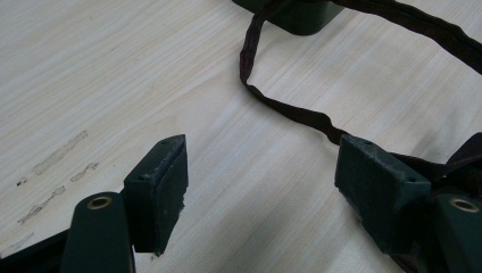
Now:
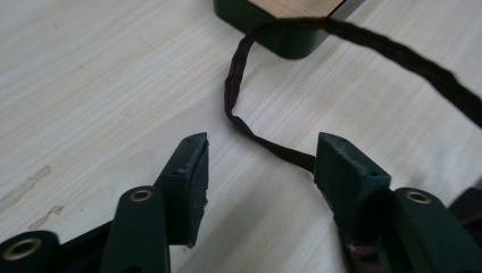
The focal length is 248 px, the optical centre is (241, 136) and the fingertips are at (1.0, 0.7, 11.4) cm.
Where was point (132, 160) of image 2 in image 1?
[157, 125]
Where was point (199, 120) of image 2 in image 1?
[217, 89]
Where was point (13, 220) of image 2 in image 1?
[57, 174]
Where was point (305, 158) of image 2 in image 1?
[317, 119]
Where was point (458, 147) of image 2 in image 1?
[472, 108]
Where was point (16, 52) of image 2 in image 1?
[58, 40]
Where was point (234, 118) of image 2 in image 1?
[249, 87]
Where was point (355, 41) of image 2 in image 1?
[361, 9]
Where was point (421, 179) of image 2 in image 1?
[433, 137]
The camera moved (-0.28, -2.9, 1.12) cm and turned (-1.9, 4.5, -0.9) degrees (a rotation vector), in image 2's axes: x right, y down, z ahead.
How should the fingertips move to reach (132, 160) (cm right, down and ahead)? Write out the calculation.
Match in image 1: (157, 125)
Lens distortion: small
Without the rotation = (157, 125) rotated by (1.9, -4.5, 0.9) degrees = (135, 115)
Parallax in y = 115 - 160 = -45 px
Pixels from centre = 115 - 136 = -21 px
Depth = (focal length · move down - pixels from centre · move ahead) / parallax = (248 · (-2.9) - (-21) · 1.12) / (-45) = (-719.2 - (-23.52)) / (-45) = -695.68 / (-45) = 15.5 cm
Right of the camera = (x - centre x) · depth / focal length = (132 - 241) · 15.5 / 248 = -6.8 cm
Down from the camera = (y - centre y) · depth / focal length = (160 - 136) · 15.5 / 248 = 1.5 cm
From the fingertips = (right, down, depth) - fingertips = (-6.8, 1.5, 15.5) - (1.0, 0.7, 11.4) = (-7.8, 0.8, 4.1) cm
Between the fingers? no
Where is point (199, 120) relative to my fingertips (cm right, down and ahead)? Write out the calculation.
Match in image 1: (217, 89)
Lens distortion: small
Without the rotation = (217, 89) rotated by (1.9, -4.5, 0.9) degrees = (198, 79)
Parallax in y = 79 - 120 = -41 px
Pixels from centre = 79 - 136 = -57 px
Depth = (focal length · move down - pixels from centre · move ahead) / parallax = (248 · (-2.9) - (-57) · 1.12) / (-41) = (-719.2 - (-63.84)) / (-41) = -655.36 / (-41) = 16.0 cm
Right of the camera = (x - centre x) · depth / focal length = (199 - 241) · 16.0 / 248 = -2.7 cm
Down from the camera = (y - centre y) · depth / focal length = (120 - 136) · 16.0 / 248 = -1.0 cm
From the fingertips = (right, down, depth) - fingertips = (-2.7, -1.0, 16.0) - (1.0, 0.7, 11.4) = (-3.7, -1.7, 4.6) cm
Between the fingers? no
